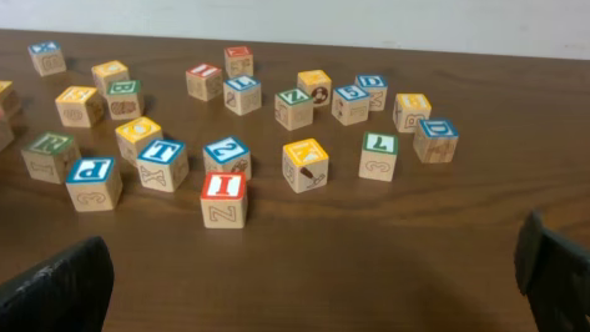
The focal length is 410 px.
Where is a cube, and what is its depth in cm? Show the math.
Pixel: (306, 160)
Edges: (299, 141), (311, 188)
Size in the image = sqrt((311 - 299)**2 + (188 - 141)**2) = 49 px
Real size ~ 4.1 cm
Depth = focal length * real size / size in the image = 410 * 4.1 / 49 = 34.3 cm
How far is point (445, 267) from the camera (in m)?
0.28
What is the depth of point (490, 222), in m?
0.32
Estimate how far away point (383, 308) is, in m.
0.26
